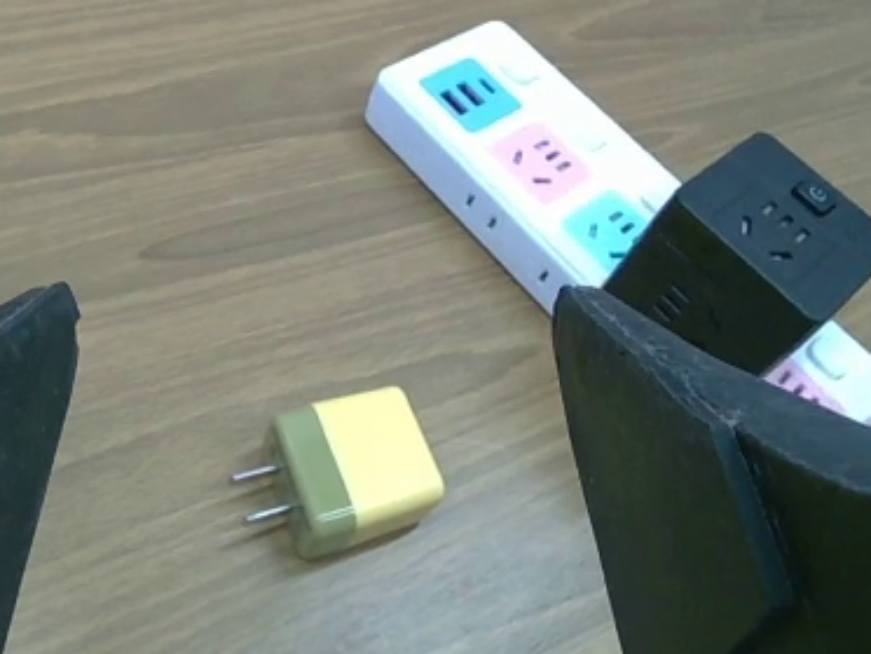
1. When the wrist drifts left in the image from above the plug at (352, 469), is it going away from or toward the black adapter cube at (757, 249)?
away from
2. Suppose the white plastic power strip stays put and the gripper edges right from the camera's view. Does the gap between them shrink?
yes
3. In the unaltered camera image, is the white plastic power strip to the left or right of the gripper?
right
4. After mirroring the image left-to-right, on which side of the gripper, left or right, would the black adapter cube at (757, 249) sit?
left
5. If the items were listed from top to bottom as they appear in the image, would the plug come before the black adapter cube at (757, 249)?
no
